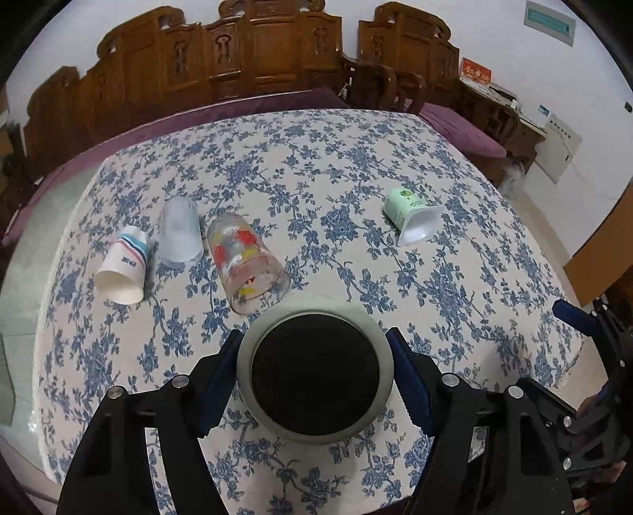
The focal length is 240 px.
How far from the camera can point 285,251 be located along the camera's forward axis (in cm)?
30.4

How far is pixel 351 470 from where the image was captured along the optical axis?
6.68 inches

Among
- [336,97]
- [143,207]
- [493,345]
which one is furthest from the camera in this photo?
[336,97]

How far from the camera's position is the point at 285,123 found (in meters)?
0.519

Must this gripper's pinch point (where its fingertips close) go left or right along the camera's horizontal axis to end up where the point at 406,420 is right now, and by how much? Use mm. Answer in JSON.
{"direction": "right", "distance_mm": 91}

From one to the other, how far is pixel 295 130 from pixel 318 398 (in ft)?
1.828

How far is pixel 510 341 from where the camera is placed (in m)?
0.244

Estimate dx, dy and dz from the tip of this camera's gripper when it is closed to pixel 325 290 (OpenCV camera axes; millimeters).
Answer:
(10, -11, 145)

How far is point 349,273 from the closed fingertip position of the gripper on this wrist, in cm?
16.9

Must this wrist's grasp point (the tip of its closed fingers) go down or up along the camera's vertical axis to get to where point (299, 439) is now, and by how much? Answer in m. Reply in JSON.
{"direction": "down", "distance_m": 0.040}

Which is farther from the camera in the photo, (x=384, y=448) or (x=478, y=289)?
(x=478, y=289)

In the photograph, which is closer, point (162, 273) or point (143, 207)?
point (162, 273)

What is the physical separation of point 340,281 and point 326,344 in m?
0.191

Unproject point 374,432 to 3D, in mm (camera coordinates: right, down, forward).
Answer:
(57, 158, 192)

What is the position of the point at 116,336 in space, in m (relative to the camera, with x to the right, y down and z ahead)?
(-0.251, 0.084, 0.220)

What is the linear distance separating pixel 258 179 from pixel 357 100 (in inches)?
30.61

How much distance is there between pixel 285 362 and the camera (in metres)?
0.094

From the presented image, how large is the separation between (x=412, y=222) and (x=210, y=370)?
0.940 ft

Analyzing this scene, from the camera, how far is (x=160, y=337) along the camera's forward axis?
229mm

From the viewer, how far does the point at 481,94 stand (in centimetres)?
89.1

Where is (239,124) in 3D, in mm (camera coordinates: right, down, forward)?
(-195, -370, 520)

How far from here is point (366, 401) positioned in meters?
0.090

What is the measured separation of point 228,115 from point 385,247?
912 millimetres

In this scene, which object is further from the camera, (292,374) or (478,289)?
(478,289)

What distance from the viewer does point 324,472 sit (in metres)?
0.169

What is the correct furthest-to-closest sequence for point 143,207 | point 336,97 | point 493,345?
point 336,97
point 143,207
point 493,345

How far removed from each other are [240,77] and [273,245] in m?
1.131
